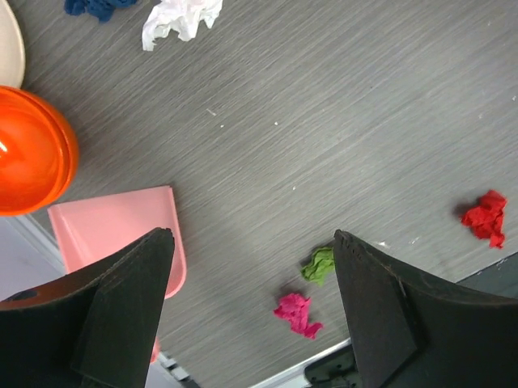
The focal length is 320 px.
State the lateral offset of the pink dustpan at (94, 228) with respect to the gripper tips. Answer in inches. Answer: 7.4 inches left
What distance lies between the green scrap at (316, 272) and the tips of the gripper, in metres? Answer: about 0.232 metres
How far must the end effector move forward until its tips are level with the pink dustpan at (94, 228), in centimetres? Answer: about 12.6 centimetres
